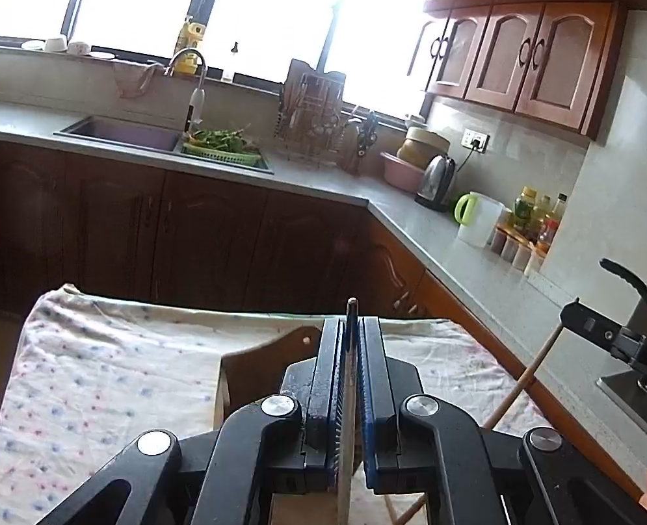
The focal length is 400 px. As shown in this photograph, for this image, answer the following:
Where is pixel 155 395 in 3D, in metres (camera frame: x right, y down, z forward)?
(-0.206, 0.166, 0.446)

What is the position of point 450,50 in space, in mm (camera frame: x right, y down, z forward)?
(541, -902, 1484)

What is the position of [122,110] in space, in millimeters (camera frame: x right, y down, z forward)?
(-893, -646, 1514)

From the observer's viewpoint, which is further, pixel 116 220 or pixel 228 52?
pixel 228 52

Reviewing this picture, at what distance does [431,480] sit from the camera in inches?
2.63

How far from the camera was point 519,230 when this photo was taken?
1.270 metres

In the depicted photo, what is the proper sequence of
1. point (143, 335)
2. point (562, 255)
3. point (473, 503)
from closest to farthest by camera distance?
point (473, 503), point (143, 335), point (562, 255)

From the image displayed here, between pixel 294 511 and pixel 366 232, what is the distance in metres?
1.127

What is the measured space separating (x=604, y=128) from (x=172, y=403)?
1157 millimetres

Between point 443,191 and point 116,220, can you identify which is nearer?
point 116,220

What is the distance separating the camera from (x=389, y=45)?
1892 millimetres

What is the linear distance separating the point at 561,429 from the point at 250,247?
1.127 m

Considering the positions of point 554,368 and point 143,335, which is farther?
point 554,368

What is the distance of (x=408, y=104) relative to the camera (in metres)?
2.057

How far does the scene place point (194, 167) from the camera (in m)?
1.219

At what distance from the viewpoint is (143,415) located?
0.411m

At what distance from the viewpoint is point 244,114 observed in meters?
1.669

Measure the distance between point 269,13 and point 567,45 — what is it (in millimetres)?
1387

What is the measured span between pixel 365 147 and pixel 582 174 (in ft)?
3.268

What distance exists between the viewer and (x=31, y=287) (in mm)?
1230

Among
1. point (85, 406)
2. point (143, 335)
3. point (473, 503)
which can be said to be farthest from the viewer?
point (143, 335)

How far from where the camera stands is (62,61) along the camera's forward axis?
134.9 centimetres

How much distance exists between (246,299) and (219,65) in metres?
1.079
